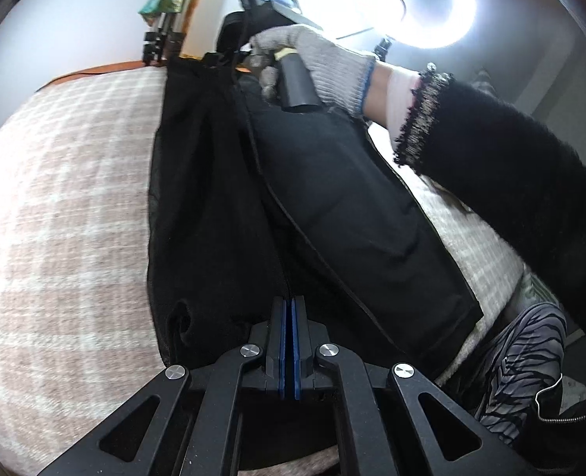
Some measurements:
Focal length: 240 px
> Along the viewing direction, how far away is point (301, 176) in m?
0.220 m
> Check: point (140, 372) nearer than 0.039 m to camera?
No
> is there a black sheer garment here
Yes
